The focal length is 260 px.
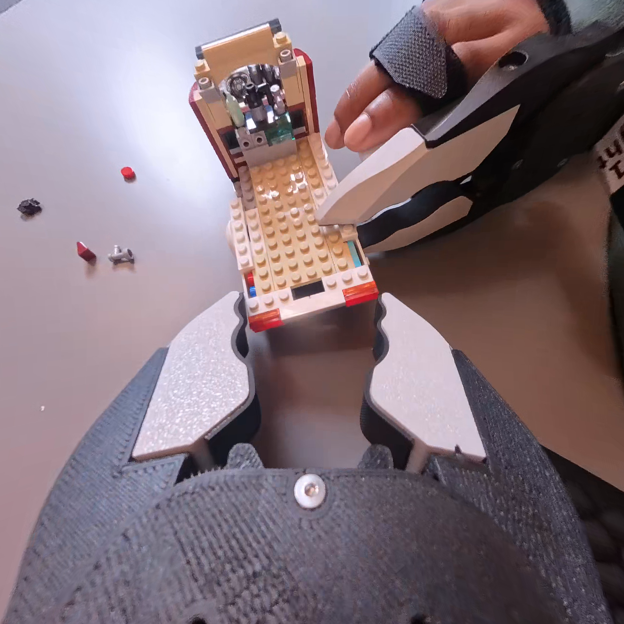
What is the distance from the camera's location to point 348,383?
0.487 feet

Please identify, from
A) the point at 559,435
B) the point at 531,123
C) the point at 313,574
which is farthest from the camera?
the point at 559,435

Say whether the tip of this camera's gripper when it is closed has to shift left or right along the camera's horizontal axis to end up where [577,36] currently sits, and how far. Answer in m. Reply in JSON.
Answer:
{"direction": "right", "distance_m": 0.096}

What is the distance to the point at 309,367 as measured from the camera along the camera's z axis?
149mm

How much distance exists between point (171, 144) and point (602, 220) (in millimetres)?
352

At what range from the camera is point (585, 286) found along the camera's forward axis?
0.192 meters

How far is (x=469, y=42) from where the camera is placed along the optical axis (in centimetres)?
11.3

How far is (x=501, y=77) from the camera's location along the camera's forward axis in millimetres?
96

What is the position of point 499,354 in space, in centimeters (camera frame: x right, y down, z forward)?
(11.9, 2.7, 16.5)

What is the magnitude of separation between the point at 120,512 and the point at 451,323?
177mm

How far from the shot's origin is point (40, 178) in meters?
0.172

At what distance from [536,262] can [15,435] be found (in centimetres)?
32.8

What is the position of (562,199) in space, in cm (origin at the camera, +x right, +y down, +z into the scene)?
(21.3, -9.6, 22.3)

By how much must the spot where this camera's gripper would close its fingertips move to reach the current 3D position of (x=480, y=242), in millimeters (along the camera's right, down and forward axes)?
(126, -43, 52)

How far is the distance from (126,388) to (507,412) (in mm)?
105

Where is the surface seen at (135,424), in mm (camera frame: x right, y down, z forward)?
(-44, 28, 65)

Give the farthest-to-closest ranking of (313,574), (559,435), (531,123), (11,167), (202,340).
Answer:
1. (11,167)
2. (559,435)
3. (531,123)
4. (202,340)
5. (313,574)

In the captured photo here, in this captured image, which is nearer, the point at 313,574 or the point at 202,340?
the point at 313,574

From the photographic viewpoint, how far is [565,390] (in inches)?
6.35

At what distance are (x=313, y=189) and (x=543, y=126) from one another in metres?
0.108

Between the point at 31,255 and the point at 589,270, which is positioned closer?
the point at 31,255

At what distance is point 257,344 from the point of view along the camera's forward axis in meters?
0.150

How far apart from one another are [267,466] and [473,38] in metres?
0.223

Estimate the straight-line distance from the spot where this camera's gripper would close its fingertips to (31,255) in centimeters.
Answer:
16.6

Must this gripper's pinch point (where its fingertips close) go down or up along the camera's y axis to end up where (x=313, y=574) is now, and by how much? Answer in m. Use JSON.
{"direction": "down", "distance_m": 0.049}

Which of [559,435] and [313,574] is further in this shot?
[559,435]

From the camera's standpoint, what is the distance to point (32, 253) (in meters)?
0.154
